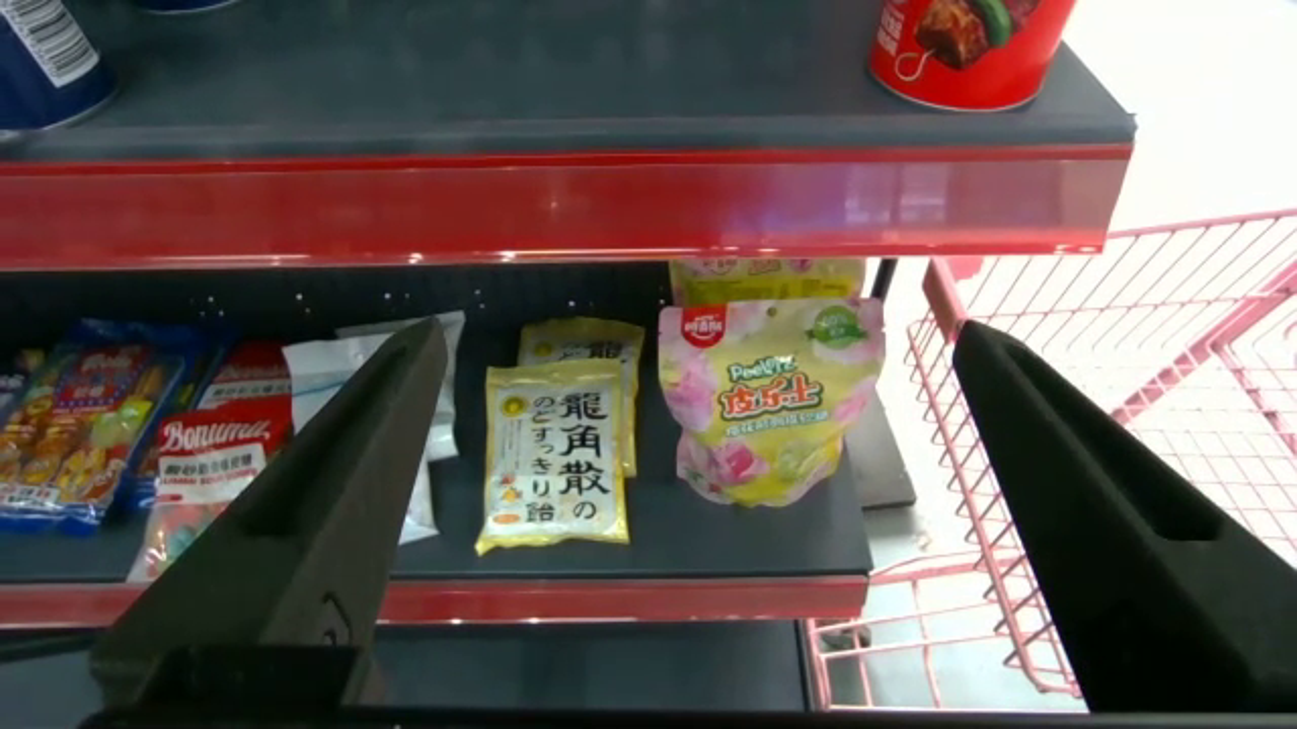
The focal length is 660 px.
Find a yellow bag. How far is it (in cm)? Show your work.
Pixel: (556, 489)
Opposite edges: (487, 459), (619, 453)
Size in pixels = sqrt((619 - 487)**2 + (459 - 453)**2) = 132 px
Physical size ~ 12.5 cm
Distance from the camera = focal length * physical size / size in pixels = 660 * 12.5 / 132 = 62.5 cm
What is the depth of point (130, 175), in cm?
23.9
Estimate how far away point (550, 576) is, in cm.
59.0
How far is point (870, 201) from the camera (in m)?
0.254
